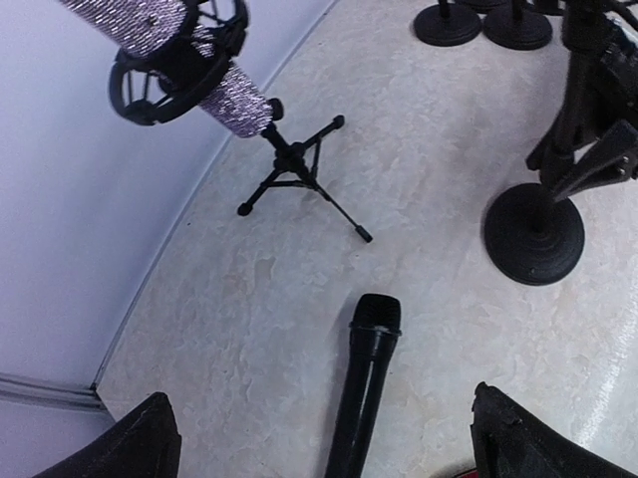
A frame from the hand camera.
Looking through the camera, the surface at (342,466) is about 28 cm away.
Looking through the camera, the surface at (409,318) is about 34 cm away.
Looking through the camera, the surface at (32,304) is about 38 cm away.
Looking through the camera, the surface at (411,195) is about 39 cm away.
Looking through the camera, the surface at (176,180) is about 53 cm away.
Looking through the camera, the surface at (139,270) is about 53 cm away.
